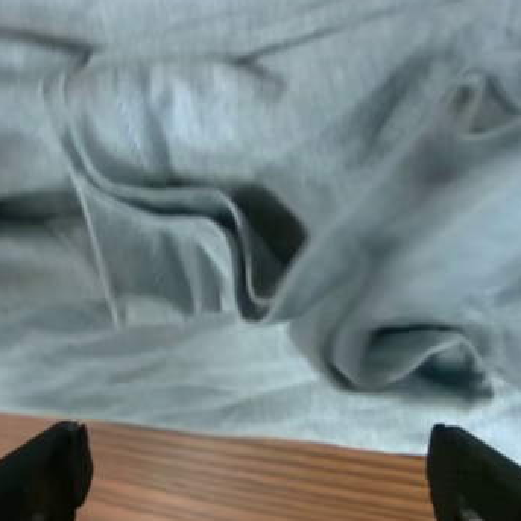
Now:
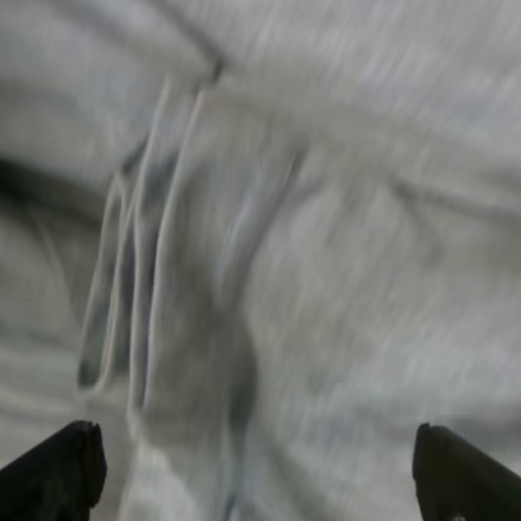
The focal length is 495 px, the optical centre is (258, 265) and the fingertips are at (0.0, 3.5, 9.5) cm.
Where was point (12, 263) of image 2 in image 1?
[50, 264]
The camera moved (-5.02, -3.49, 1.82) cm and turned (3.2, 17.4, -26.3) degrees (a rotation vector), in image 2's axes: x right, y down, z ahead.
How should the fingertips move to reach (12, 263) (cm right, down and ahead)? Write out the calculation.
Same point in image 1: (50, 264)
Lens distortion: small
Corrected for the turn = (50, 264) rotated by (-3.2, -17.4, 26.3) degrees = (-131, 145)
Disparity in x = -131 - 12 = -143 px
Pixels from centre = -131 - 258 = -389 px
Depth = (focal length * move right - pixels from centre * move ahead) / disparity = (495 * (-5.02) - (-389) * 1.82) / (-143) = (-2484.9 - (-707.98)) / (-143) = -1776.92 / (-143) = 12.4 cm
Right of the camera = (x - centre x) * depth / focal length = (12 - 258) * 12.4 / 495 = -6.2 cm
Down from the camera = (y - centre y) * depth / focal length = (263 - 265) * 12.4 / 495 = -0.1 cm
From the fingertips = (right, down, depth) - fingertips = (-6.2, -0.1, 12.4) - (0.0, 3.5, 9.5) = (-6.2, -3.6, 2.9) cm
Would closing now pinch that exact spot? no
